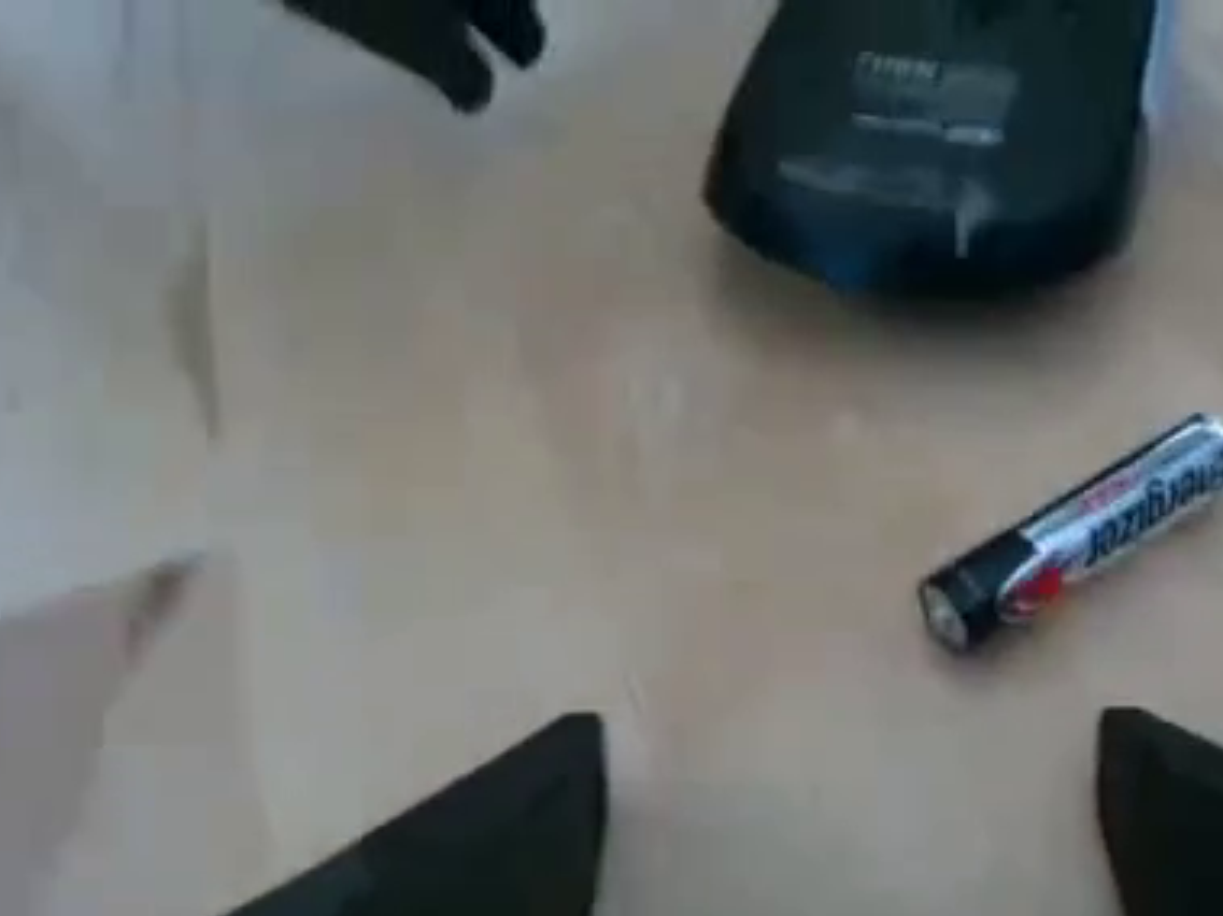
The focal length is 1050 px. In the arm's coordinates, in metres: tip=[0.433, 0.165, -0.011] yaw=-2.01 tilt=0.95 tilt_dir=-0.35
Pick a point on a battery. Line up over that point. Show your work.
Battery: pixel (992, 591)
Going straight down, the gripper lands at: (871, 777)
Error right in the image ≈ 0.015 m
Error up in the image ≈ 0.018 m
Image right, in the arm's axes = (cos(yaw), sin(yaw)) = (cos(-2.01), sin(-2.01)) = (-0.425, -0.905)
Image up, in the arm's axes = (-sin(yaw), cos(yaw)) = (0.905, -0.425)
Move = error right × image right + error up × image up = 0.015 × (-0.425, -0.905) + 0.018 × (0.905, -0.425) = (0.010, -0.021) m
New position = tip + move = (0.433, 0.165) + (0.010, -0.021) = (0.443, 0.144) m
Length of the move = √(0.010² + (-0.021)²) = 0.023 m
Lined up already (within 0.02 m)? 0.023 ≥ 0.02, so no
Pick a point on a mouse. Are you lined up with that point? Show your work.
Mouse: pixel (927, 156)
Going straight down, the gripper lands at: (871, 777)
Error right in the image ≈ 0.012 m
Error up in the image ≈ 0.078 m
Image right, in the arm's axes = (cos(yaw), sin(yaw)) = (cos(-2.01), sin(-2.01)) = (-0.425, -0.905)
Image up, in the arm's axes = (-sin(yaw), cos(yaw)) = (0.905, -0.425)
Move = error right × image right + error up × image up = 0.012 × (-0.425, -0.905) + 0.078 × (0.905, -0.425) = (0.065, -0.044) m
New position = tip + move = (0.433, 0.165) + (0.065, -0.044) = (0.498, 0.121) m
Length of the move = √(0.065² + (-0.044)²) = 0.078 m
Lined up (within 0.02 m)? 0.078 ≥ 0.02, so no
